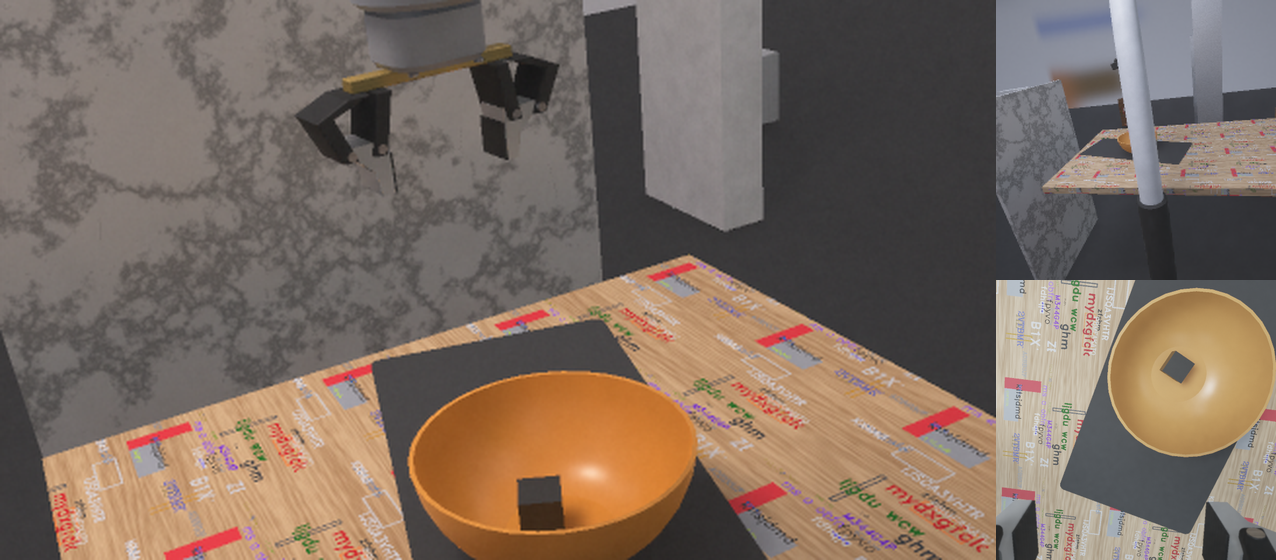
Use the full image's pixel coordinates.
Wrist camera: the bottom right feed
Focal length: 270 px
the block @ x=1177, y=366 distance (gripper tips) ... 25.8 centimeters.
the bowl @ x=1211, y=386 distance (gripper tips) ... 29.4 centimeters.
